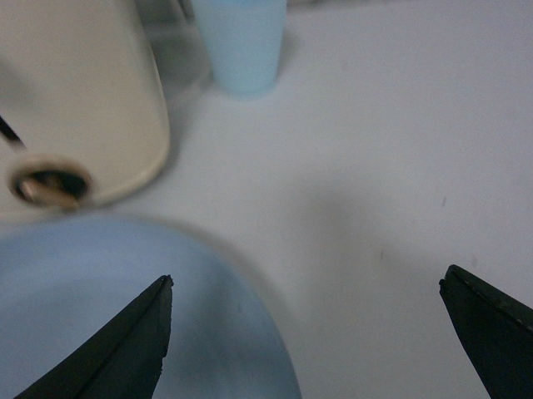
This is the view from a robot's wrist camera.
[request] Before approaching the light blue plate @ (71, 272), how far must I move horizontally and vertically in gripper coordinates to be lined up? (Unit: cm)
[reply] 12.2 cm left, 6.0 cm down
